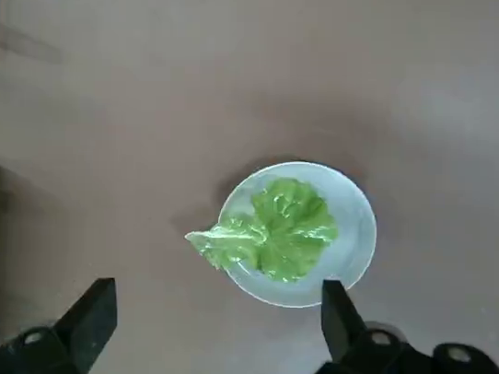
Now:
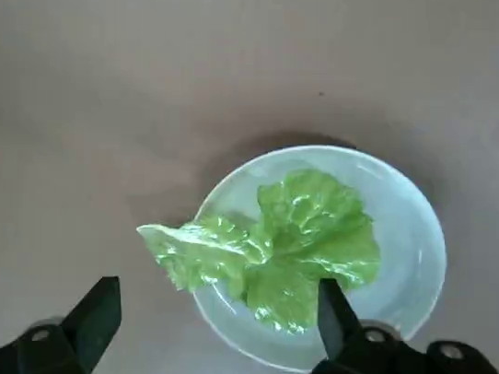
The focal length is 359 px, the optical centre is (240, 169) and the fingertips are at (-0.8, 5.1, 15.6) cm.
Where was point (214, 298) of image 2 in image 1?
[239, 270]
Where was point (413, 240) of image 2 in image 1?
[354, 209]
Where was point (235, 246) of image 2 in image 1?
[245, 234]
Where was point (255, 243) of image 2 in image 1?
[256, 229]
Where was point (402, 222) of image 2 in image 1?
[345, 199]
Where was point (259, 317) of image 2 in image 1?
[271, 276]
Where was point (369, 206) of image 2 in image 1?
[321, 192]
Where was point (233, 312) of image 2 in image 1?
[253, 277]
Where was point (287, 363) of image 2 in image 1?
[295, 303]
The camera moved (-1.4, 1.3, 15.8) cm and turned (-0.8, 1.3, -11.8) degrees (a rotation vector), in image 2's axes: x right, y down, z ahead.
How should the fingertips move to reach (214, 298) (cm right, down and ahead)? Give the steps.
Same point in image 1: (239, 270)
Lens distortion: small
Corrected for the turn = (239, 270) rotated by (0.8, -1.3, 11.8) degrees = (211, 262)
Parallax in y = 262 - 298 = -36 px
Pixels from centre = 262 - 169 = 93 px
Depth = (focal length * move down - pixels from centre * move ahead) / parallax = (359 * 1.3 - 93 * 15.8) / (-36) = (466.7 - 1469.4) / (-36) = -1002.7 / (-36) = 27.9 cm
Right of the camera = (x - centre x) * depth / focal length = (214 - 240) * 27.9 / 359 = -2.0 cm
Down from the camera = (y - centre y) * depth / focal length = (298 - 169) * 27.9 / 359 = 10.0 cm
Offset = (right, down, depth) - fingertips = (-2.0, 10.0, 27.9) - (-0.8, 5.1, 15.6) = (-1.2, 4.9, 12.3) cm
Between the fingers? no
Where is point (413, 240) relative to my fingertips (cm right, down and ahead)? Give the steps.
Same point in image 1: (354, 209)
Lens distortion: small
Corrected for the turn = (354, 209) rotated by (0.8, -1.3, 11.8) degrees = (335, 225)
Parallax in x = 335 - 413 = -78 px
Pixels from centre = 335 - 240 = 95 px
Depth = (focal length * move right - pixels from centre * move ahead) / parallax = (359 * (-1.4) - 95 * 15.8) / (-78) = (-502.6 - 1501) / (-78) = -2003.6 / (-78) = 25.7 cm
Right of the camera ~ 12.5 cm
Down from the camera ~ 5.2 cm
Offset = (right, down, depth) - fingertips = (12.5, 5.2, 25.7) - (-0.8, 5.1, 15.6) = (13.3, 0.1, 10.1) cm
Between the fingers? no
